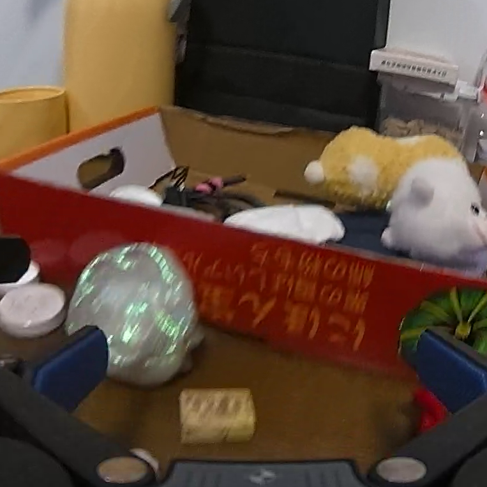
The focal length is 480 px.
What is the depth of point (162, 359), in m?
0.20
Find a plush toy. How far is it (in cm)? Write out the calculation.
Position in the image: (360, 168)
Endpoints: (377, 209), (385, 136)
Size in pixels = sqrt((385 - 377)^2 + (209 - 136)^2) = 73 px
True size ≈ 4.9 cm
Depth = focal length * true size / size in pixels = 480 * 4.9 / 73 = 32.2 cm
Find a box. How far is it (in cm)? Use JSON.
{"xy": [339, 304], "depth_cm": 22.4}
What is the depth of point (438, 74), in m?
0.46
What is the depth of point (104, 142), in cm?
37.8
